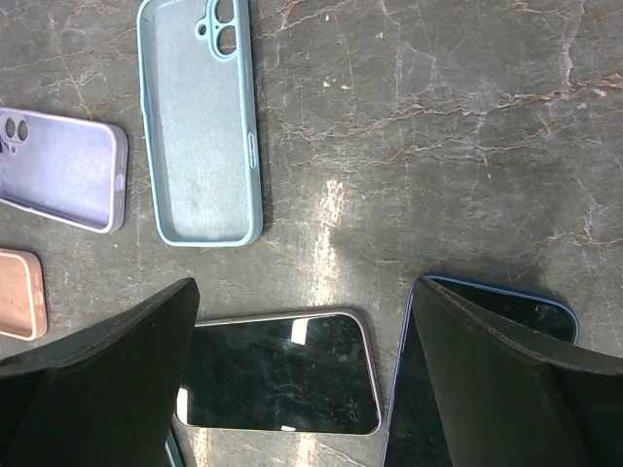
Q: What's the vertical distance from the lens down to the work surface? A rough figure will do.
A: 19 cm
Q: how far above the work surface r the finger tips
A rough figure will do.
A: 6 cm
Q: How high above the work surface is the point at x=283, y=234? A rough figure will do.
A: 0 cm
